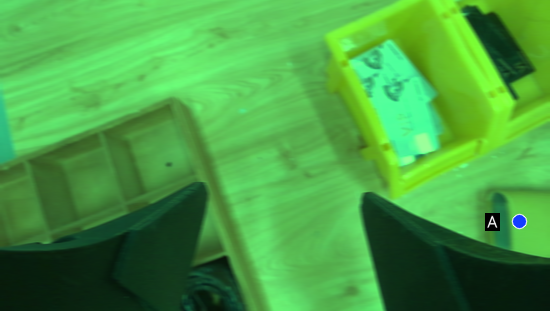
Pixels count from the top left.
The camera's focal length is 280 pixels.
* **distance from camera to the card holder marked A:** 11 inches
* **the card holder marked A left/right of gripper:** right
